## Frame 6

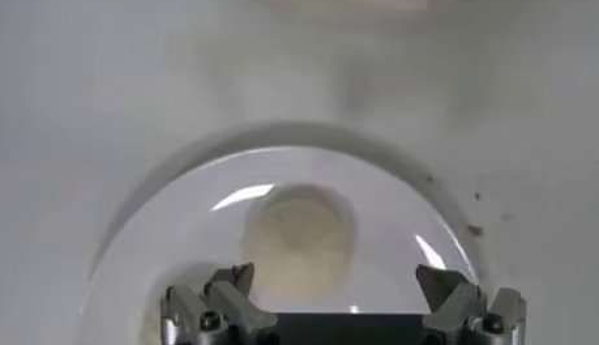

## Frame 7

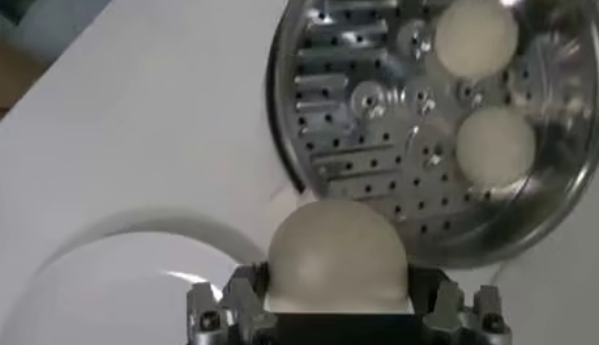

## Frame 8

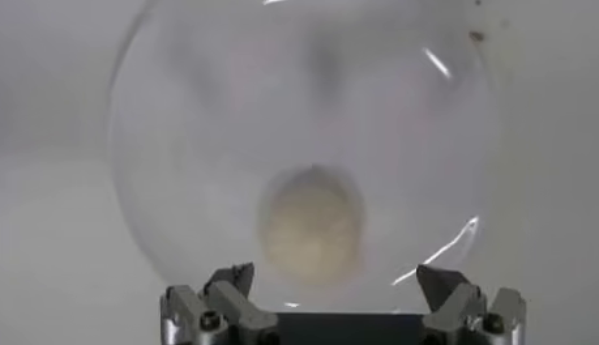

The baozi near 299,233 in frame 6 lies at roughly 34.6 cm from the camera.
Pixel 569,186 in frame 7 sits 34.8 cm from the camera.
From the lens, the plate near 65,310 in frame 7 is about 48.5 cm away.
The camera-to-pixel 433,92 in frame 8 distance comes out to 37.7 cm.
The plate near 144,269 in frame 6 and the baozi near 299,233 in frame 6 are 12.2 cm apart.
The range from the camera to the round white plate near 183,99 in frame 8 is 34.9 cm.
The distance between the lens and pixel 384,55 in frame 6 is 36.8 cm.
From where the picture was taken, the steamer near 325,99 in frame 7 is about 39.2 cm away.
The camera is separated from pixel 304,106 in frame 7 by 38.9 cm.
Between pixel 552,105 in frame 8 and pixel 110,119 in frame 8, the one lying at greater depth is pixel 552,105 in frame 8.
